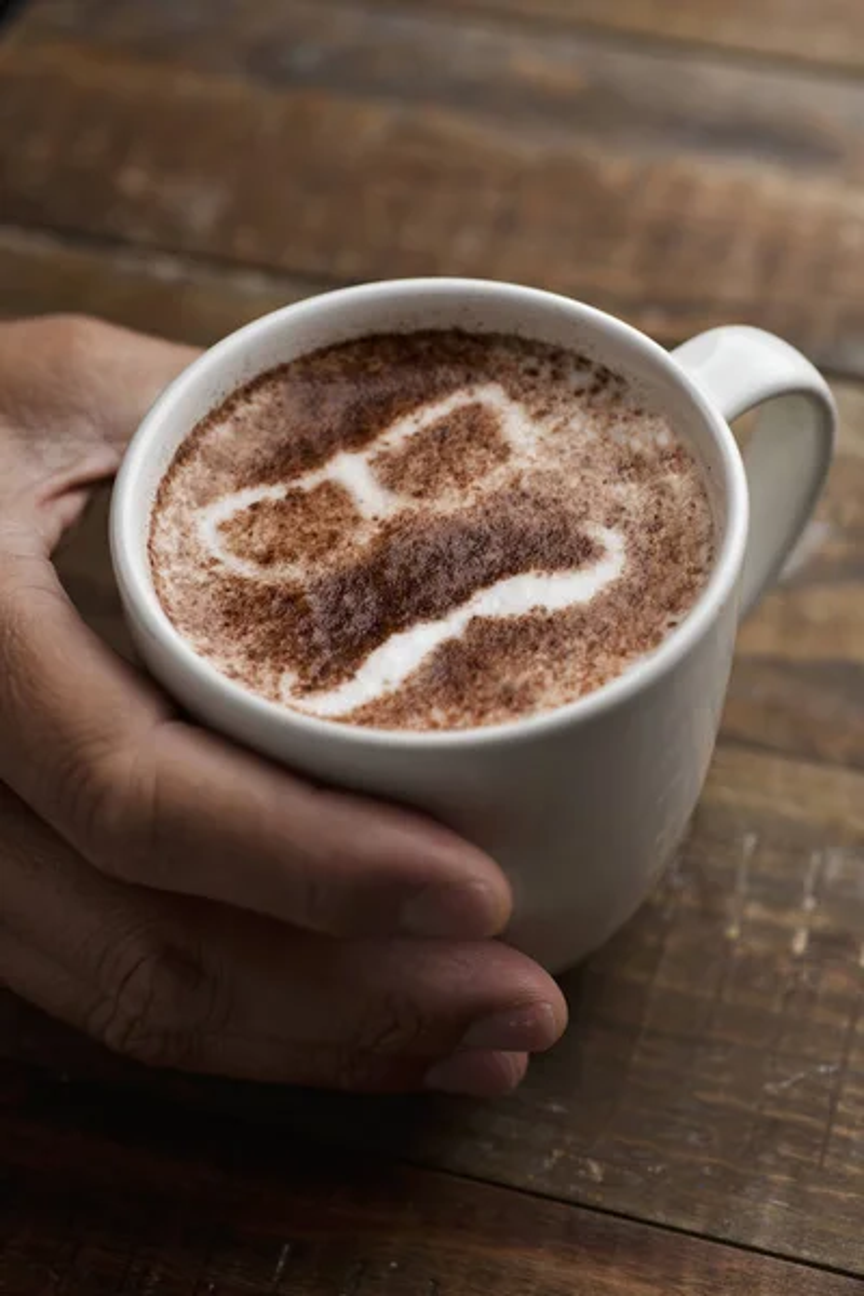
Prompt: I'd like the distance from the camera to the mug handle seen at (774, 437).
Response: ~16.6 in.

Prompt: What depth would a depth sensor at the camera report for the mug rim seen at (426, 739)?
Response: ~13.7 in.

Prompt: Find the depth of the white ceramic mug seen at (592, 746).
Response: ~14.0 in.

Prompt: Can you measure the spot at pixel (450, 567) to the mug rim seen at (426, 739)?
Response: ~1.7 in.

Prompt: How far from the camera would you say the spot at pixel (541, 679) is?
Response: ~14.5 in.

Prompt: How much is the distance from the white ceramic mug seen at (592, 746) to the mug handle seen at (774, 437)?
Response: ~3.4 in.

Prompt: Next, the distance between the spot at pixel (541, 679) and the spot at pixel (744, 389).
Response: ~2.2 in.

